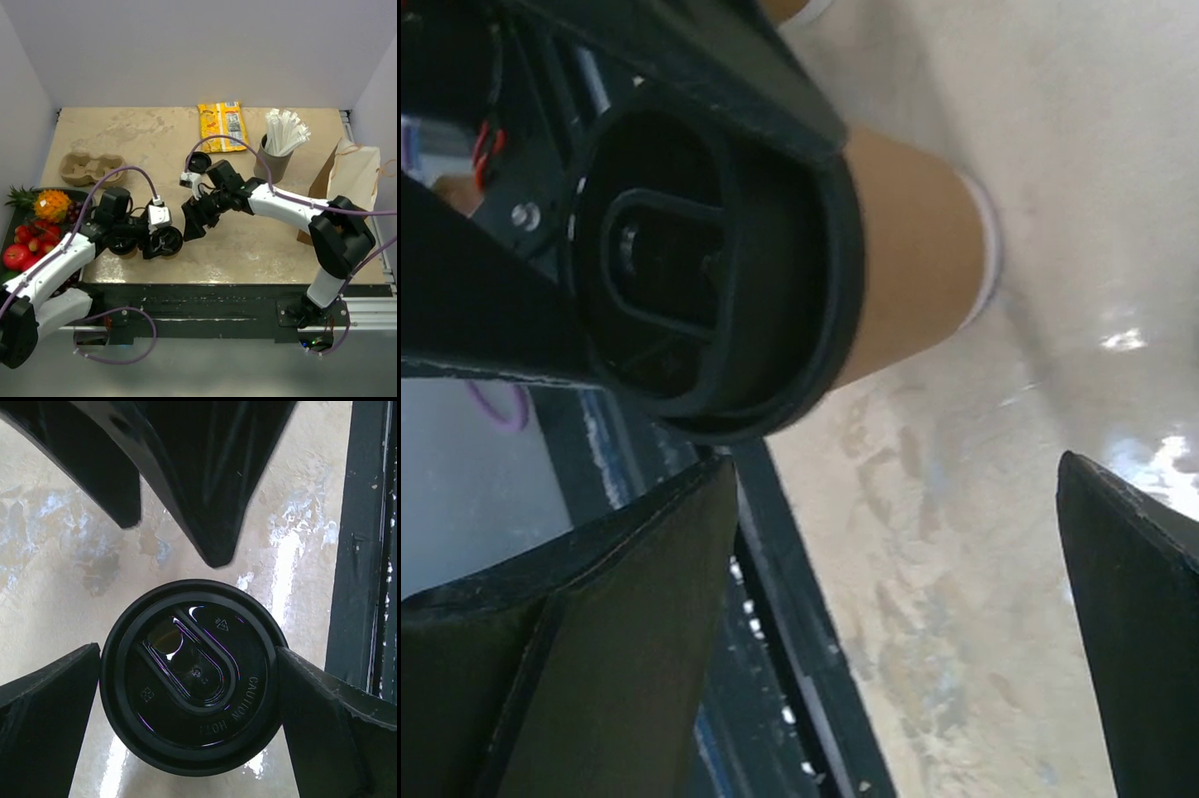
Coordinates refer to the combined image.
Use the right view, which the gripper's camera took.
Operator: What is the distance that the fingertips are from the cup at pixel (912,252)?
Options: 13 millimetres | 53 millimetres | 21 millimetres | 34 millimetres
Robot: 53 millimetres
